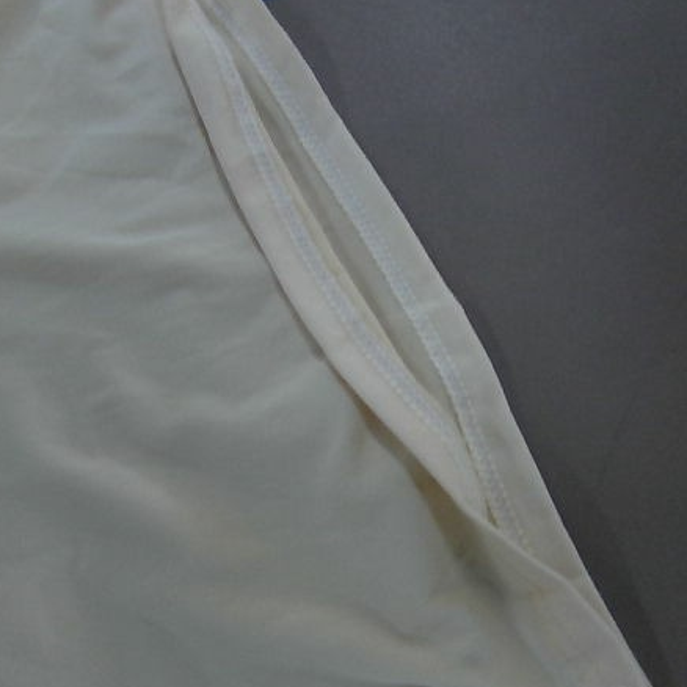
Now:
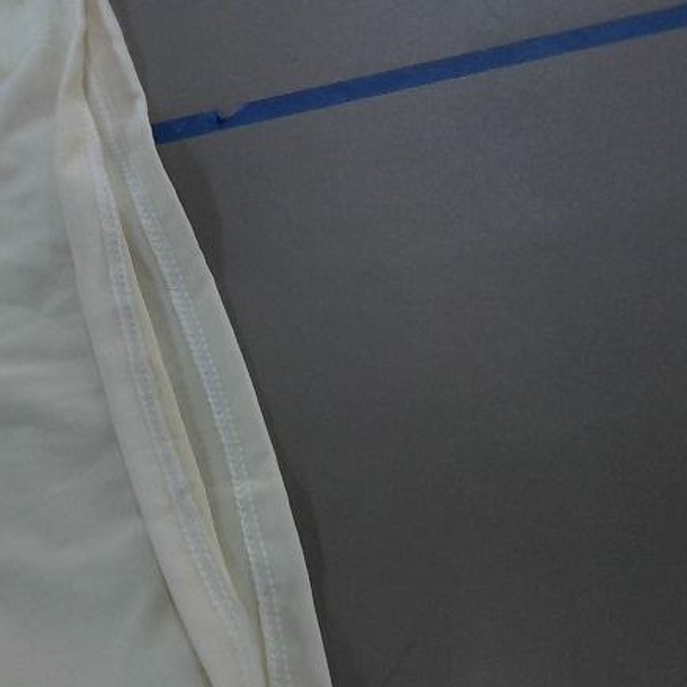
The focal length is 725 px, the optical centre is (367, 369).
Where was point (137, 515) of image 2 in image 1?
[312, 355]
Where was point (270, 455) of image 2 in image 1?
[436, 275]
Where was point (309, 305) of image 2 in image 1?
[446, 124]
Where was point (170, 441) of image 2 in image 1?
[331, 279]
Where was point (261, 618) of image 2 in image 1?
[461, 433]
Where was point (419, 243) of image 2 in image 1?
[546, 46]
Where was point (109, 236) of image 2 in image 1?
[230, 90]
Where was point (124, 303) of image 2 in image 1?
[260, 150]
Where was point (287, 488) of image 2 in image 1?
[461, 304]
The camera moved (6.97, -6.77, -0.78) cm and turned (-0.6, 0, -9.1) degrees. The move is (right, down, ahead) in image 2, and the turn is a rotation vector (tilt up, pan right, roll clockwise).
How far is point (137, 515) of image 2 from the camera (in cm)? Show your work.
In image 1: (312, 355)
Lens distortion: small
Without the rotation = (312, 355) rotated by (0.6, 0, 9.1) degrees = (315, 339)
Shift in x = 315 - 137 = 178 px
Pixels from centre = 315 - 367 = -52 px
Depth = (focal length · move right - pixels from centre · move ahead) / shift = (725 · 6.97 - (-52) · (-0.78)) / 178 = (5053.25 - 40.56) / 178 = 5012.69 / 178 = 28.2 cm
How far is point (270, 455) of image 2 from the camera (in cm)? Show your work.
In image 1: (436, 275)
Lens distortion: small
Without the rotation = (436, 275) rotated by (0.6, 0, 9.1) degrees = (451, 279)
Shift in x = 451 - 270 = 181 px
Pixels from centre = 451 - 367 = 84 px
Depth = (focal length · move right - pixels from centre · move ahead) / shift = (725 · 6.97 - 84 · (-0.78)) / 181 = (5053.25 - (-65.52)) / 181 = 5118.77 / 181 = 28.3 cm
